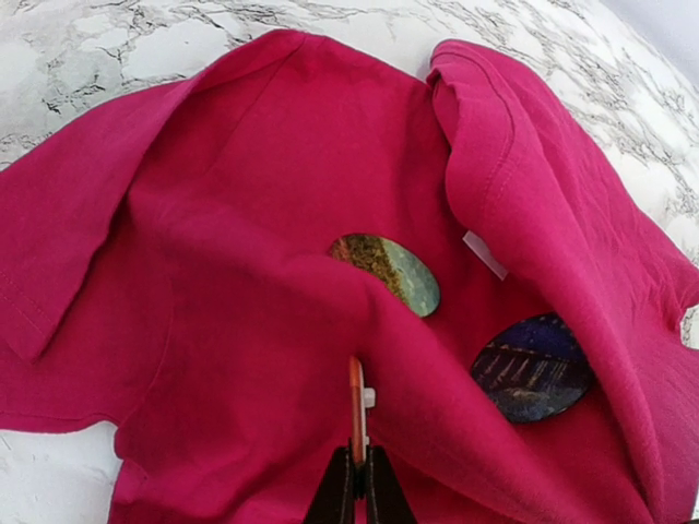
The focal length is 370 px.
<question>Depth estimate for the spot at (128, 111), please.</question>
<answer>It's roughly 4.7 in from the lens.</answer>
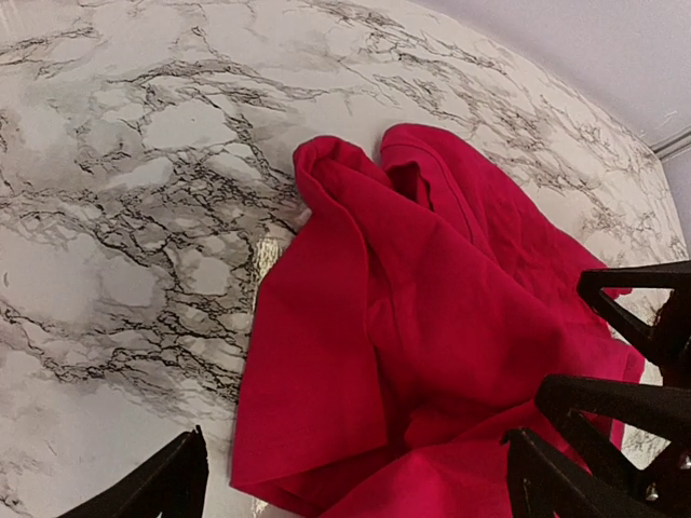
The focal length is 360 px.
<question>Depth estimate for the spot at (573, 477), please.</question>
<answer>It's roughly 2.4 in from the lens.</answer>
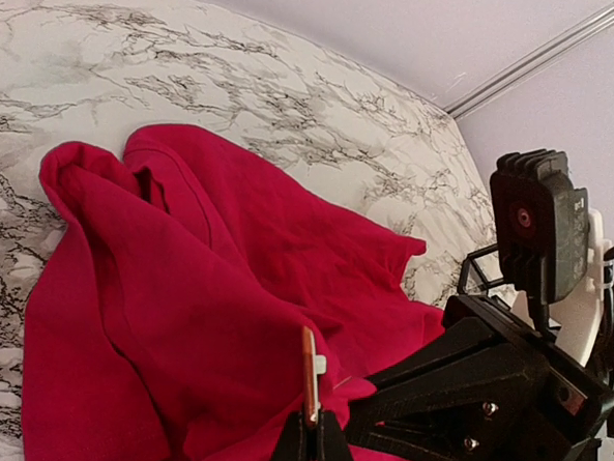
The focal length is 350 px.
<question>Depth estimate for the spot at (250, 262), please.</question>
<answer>It's roughly 9.6 in from the lens.</answer>
